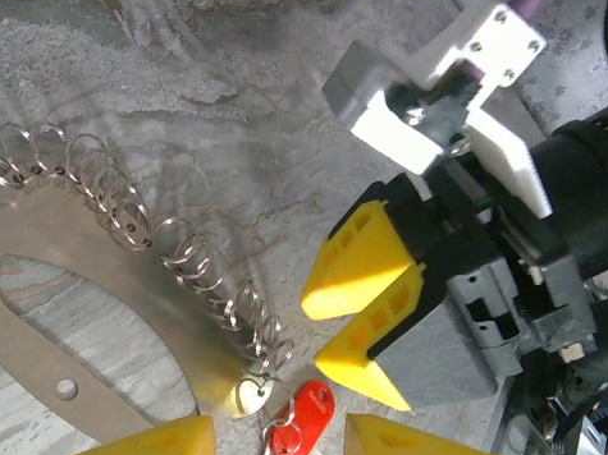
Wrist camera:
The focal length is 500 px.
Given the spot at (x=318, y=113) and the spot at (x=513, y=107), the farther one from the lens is the spot at (x=513, y=107).
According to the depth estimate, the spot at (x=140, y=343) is twenty-one centimetres from the camera.
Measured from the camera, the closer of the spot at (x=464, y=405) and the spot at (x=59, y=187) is the spot at (x=59, y=187).
